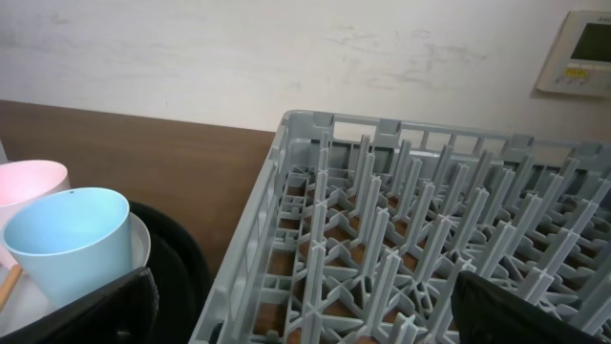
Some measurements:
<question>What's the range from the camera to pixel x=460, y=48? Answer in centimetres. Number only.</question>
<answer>52.4</answer>
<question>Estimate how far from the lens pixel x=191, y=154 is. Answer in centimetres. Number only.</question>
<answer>52.8</answer>
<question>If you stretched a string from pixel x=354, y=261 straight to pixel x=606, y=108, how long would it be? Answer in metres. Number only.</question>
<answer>0.571</answer>
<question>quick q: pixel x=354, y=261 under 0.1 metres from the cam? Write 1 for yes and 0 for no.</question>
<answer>0</answer>
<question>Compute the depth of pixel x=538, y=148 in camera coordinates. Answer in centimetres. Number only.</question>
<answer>42.5</answer>
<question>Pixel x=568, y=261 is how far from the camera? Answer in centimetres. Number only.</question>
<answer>35.1</answer>
